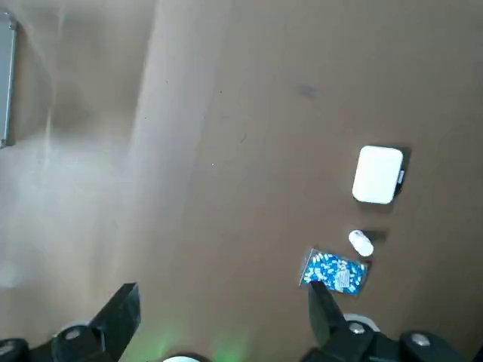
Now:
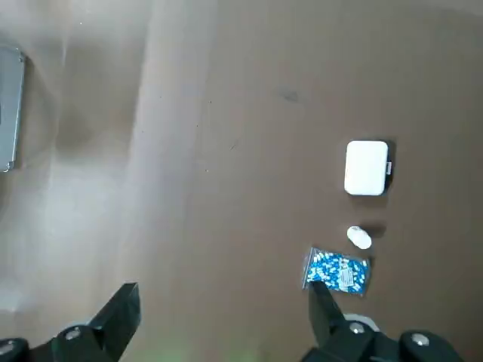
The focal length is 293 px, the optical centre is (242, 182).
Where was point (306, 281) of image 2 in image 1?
[303, 279]
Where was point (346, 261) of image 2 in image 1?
[345, 263]
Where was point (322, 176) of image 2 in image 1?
[331, 179]
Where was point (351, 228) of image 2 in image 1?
[353, 232]
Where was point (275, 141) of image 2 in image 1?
[286, 139]
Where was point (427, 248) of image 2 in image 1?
[426, 256]
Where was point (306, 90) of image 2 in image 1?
[325, 87]
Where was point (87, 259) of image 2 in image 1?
[84, 243]
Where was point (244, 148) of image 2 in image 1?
[252, 144]
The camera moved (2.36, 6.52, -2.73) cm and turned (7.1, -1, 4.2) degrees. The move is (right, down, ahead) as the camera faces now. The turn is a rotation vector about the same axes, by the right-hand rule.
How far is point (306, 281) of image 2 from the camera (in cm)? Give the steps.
Match in image 1: (303, 279)
Lens distortion: small
Without the rotation = (303, 279) rotated by (-7.1, 1, -4.2) degrees = (320, 316)
Disparity in y = 316 - 281 = 35 px
Pixels from centre = 316 - 182 = 134 px
Depth = (focal length × move down - pixels from centre × move ahead) / disparity = (293 × 6.52 - 134 × (-2.73)) / 35 = (1910.36 - (-365.82)) / 35 = 2276.18 / 35 = 65.0 cm
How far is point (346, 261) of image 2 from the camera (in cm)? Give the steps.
Match in image 1: (345, 263)
Lens distortion: small
Without the rotation = (345, 263) rotated by (-7.1, 1, -4.2) degrees = (363, 296)
Disparity in y = 296 - 261 = 35 px
Pixels from centre = 296 - 182 = 114 px
Depth = (focal length × move down - pixels from centre × move ahead) / disparity = (293 × 6.52 - 114 × (-2.73)) / 35 = (1910.36 - (-311.22)) / 35 = 2221.58 / 35 = 63.5 cm
